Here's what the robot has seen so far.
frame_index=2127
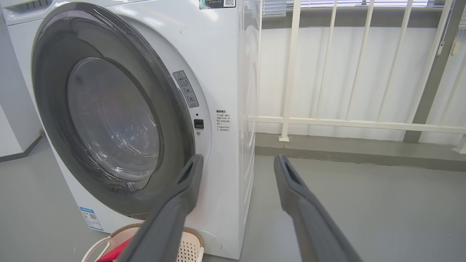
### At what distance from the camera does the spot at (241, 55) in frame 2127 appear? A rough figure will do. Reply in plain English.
Depth: 36 centimeters.

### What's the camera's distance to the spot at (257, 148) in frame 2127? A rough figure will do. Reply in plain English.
128 centimeters from the camera.

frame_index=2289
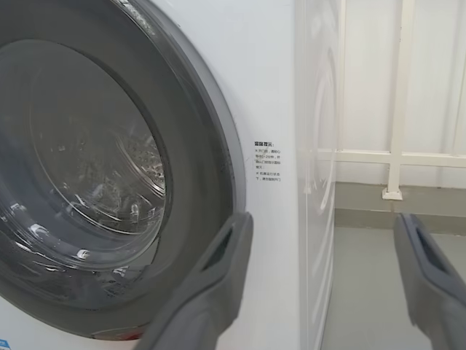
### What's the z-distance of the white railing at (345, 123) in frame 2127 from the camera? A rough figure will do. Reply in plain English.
Looks like 123 centimeters.

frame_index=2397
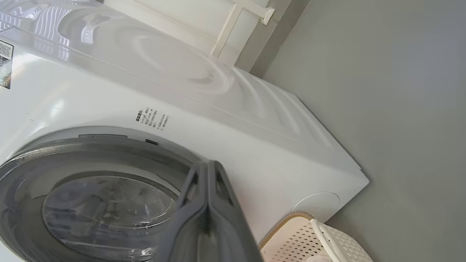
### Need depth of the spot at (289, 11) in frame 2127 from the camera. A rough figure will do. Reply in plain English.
109 centimeters or so.

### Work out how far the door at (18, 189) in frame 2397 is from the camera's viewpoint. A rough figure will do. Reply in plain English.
That's 36 centimeters.

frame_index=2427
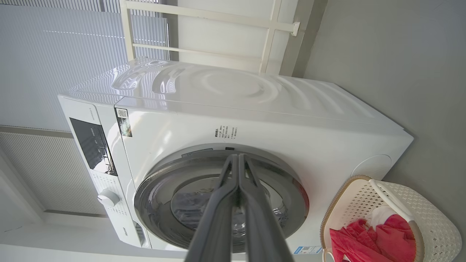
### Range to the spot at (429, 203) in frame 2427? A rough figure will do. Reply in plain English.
Approximately 37 centimeters.

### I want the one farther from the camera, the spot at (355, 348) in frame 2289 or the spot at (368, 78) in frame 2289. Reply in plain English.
The spot at (368, 78) in frame 2289, by depth.

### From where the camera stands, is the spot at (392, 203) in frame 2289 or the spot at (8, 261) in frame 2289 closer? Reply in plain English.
The spot at (8, 261) in frame 2289.

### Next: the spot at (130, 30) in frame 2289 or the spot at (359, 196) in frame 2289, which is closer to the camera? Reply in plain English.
Looks like the spot at (130, 30) in frame 2289.

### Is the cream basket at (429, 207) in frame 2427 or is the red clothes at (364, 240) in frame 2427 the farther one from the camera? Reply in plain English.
The red clothes sits farther back.

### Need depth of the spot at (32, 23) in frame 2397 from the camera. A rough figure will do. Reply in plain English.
About 38 centimeters.

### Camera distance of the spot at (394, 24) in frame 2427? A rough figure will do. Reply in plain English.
I'd estimate 54 centimeters.

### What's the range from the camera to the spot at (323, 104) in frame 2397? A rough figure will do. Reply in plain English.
84 centimeters from the camera.

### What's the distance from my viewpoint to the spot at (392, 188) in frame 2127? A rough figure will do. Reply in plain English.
The camera is 94 centimeters from the spot at (392, 188) in frame 2127.

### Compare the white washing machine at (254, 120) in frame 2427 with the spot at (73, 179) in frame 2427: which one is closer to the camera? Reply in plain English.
The white washing machine at (254, 120) in frame 2427 is the nearer one.

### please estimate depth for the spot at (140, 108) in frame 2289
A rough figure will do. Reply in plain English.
It's about 42 centimeters away.

